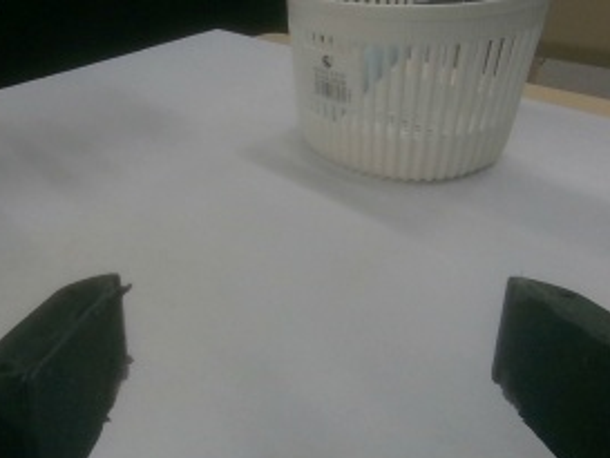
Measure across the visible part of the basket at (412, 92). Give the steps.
True size ≈ 13.5 cm
Edges: (296, 90), (521, 90)
Apparent size = 521 − 296 = 225 px
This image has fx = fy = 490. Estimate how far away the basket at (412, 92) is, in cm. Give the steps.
Distance = focal length × true size / apparent size = 490 × 13.5 / 225 = 29.4 cm
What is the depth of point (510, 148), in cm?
32.9
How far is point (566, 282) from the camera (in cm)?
22.6
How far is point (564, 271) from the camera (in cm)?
23.1
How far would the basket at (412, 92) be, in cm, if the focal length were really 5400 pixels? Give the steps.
Distance = focal length × true size / apparent size = 5400 × 13.5 / 225 = 324.0 cm
